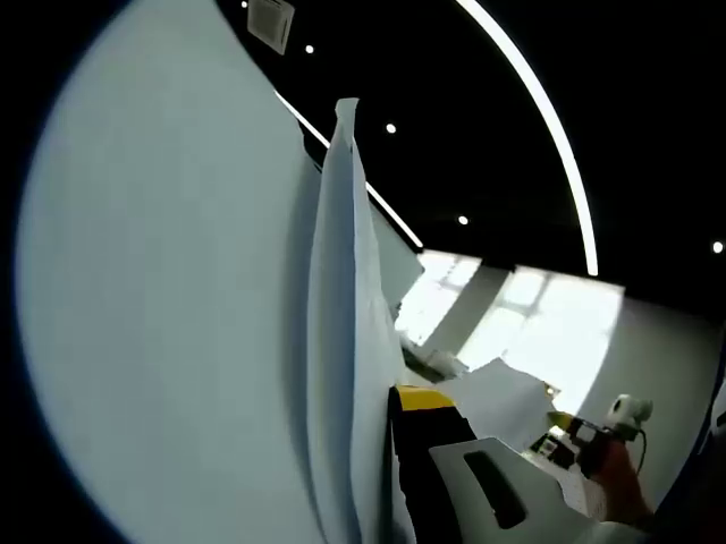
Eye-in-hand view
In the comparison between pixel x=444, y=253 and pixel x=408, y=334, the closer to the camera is pixel x=408, y=334.
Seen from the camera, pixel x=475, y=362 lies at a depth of 266 cm.
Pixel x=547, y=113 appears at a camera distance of 109 cm.
